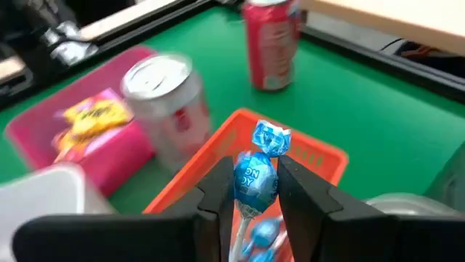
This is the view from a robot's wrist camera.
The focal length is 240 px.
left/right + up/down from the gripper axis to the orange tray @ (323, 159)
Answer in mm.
Right 73 millimetres, down 41 millimetres.
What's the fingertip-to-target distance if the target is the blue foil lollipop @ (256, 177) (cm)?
1.1 centimetres.
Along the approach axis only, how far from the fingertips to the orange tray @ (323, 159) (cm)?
9.3 centimetres.
